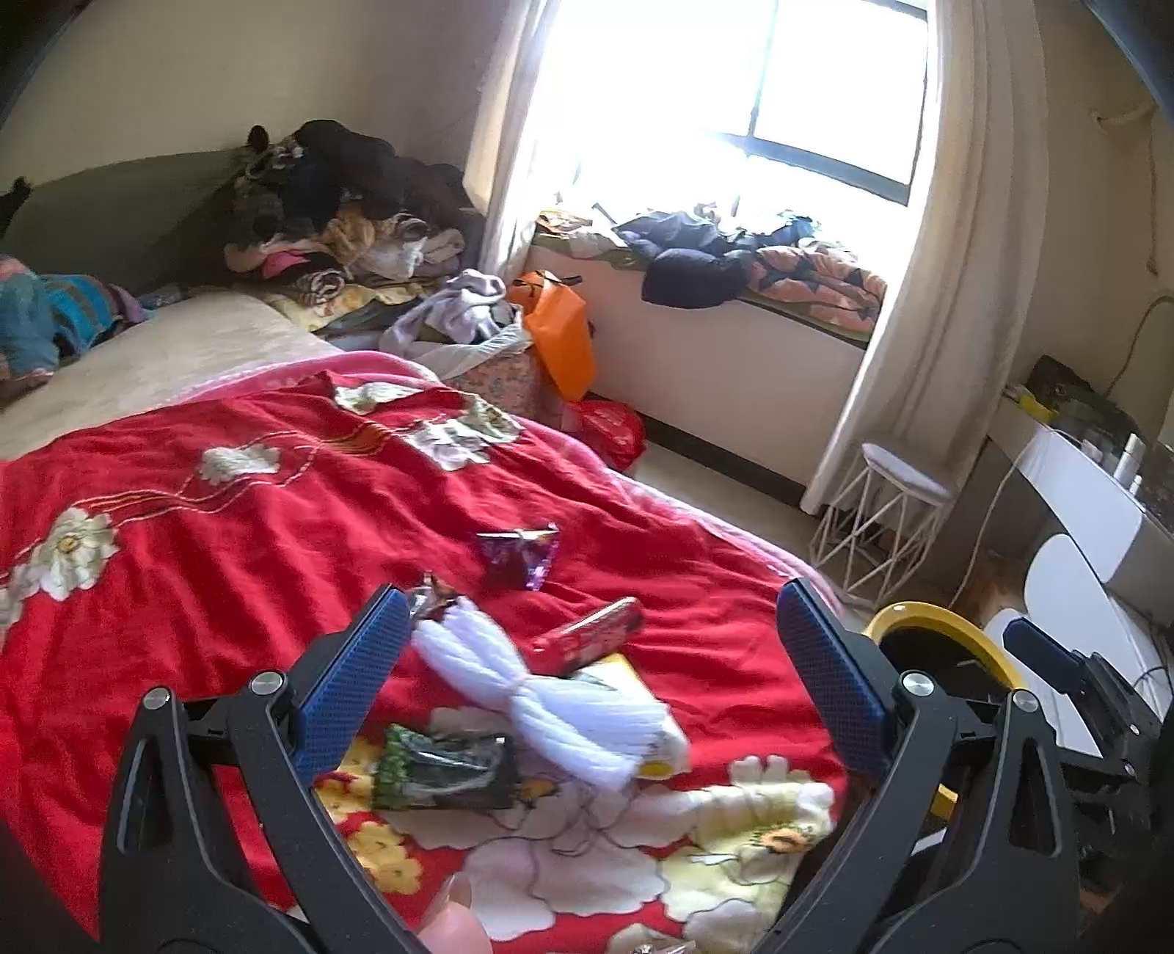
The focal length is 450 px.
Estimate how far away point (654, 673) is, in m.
0.30
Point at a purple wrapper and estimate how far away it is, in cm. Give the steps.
Location: (522, 558)
Opposite edges: (485, 564), (553, 557)
Apparent size = √((553 - 485)² + (564 - 557)²) = 68 px
Actual size ≈ 5.6 cm
Depth = focal length × actual size / apparent size = 450 × 5.6 / 68 = 37.1 cm
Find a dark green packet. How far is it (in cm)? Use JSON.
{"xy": [445, 767], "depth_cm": 18.4}
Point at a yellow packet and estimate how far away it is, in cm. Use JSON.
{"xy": [632, 679], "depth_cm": 25.7}
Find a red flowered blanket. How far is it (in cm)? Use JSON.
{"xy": [221, 514], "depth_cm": 30.6}
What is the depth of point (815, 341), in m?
1.34
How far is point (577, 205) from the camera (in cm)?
196.0
